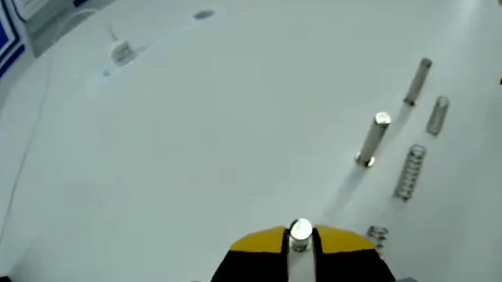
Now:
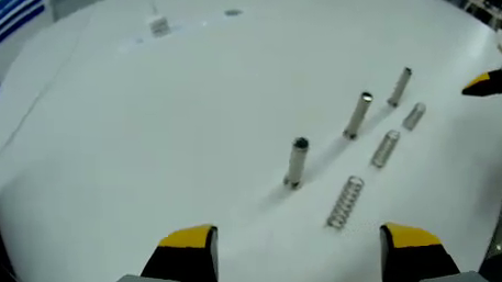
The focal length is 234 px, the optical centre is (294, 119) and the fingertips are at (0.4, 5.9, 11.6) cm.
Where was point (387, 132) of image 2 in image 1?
[410, 147]
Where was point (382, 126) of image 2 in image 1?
[404, 136]
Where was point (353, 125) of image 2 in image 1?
[366, 152]
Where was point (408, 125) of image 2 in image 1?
[432, 130]
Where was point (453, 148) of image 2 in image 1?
[485, 147]
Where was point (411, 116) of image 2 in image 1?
[435, 117]
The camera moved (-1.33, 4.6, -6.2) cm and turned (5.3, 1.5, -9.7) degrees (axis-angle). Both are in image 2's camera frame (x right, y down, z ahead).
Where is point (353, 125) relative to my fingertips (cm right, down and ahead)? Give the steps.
Match in image 1: (366, 152)
Lens distortion: small
Without the rotation = (366, 152) rotated by (-5.3, -1.5, 9.7) degrees = (352, 185)
Parallax in y = 185 - 125 = 60 px
Pixels from centre = 185 - 119 = 66 px
Depth = (focal length · move down - pixels from centre · move ahead) / parallax = (234 · 4.6 - 66 · (-6.2)) / 60 = (1076.4 - (-409.2)) / 60 = 1485.6 / 60 = 24.8 cm
Right of the camera = (x - centre x) · depth / focal length = (353 - 294) · 24.8 / 234 = 6.3 cm
Down from the camera = (y - centre y) · depth / focal length = (125 - 119) · 24.8 / 234 = 0.6 cm
From the fingertips = (right, down, depth) - fingertips = (6.3, 0.6, 24.8) - (0.4, 5.9, 11.6) = (5.9, -5.3, 13.2) cm
Between the fingers? no
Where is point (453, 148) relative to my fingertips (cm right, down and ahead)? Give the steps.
Match in image 1: (485, 147)
Lens distortion: too large to triangulate
Depth ≈ 26.1 cm
Right of the camera ≈ 21.4 cm
Down from the camera ≈ 3.9 cm
From the fingertips = (right, down, depth) - fingertips = (21.4, 3.9, 26.1) - (0.4, 5.9, 11.6) = (21.0, -2.0, 14.5) cm
Between the fingers? no
